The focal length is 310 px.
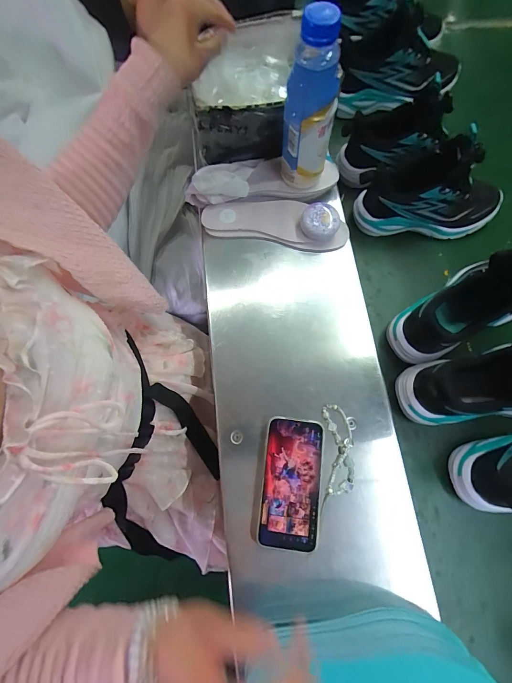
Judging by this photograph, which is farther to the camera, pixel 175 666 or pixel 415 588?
pixel 415 588

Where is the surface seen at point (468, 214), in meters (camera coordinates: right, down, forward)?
(0.333, -0.199, 0.484)

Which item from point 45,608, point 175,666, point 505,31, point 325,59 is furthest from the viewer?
point 505,31

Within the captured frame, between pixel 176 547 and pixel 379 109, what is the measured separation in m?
0.845

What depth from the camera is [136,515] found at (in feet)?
1.496

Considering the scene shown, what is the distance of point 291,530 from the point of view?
1.211 feet

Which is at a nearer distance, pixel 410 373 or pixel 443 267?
pixel 410 373

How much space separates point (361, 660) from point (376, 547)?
111mm

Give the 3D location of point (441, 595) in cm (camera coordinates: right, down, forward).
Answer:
(22.5, 30.9, 37.5)

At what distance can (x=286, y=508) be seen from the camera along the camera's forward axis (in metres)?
0.376

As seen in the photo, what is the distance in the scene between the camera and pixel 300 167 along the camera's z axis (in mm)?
451

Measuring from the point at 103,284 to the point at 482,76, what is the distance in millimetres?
810

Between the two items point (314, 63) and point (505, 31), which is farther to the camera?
point (505, 31)

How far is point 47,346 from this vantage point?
0.719ft

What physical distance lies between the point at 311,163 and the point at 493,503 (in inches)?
19.58

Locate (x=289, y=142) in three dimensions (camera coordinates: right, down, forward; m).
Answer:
(0.046, -0.275, 0.428)

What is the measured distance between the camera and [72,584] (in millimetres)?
308

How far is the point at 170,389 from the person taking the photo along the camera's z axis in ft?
1.488

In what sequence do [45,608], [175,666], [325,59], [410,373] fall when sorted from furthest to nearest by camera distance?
1. [410,373]
2. [325,59]
3. [45,608]
4. [175,666]

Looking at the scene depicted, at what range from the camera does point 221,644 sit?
217mm

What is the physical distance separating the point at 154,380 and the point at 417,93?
68.7 centimetres

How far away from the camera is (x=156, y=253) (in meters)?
0.860

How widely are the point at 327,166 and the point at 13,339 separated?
49.8 centimetres
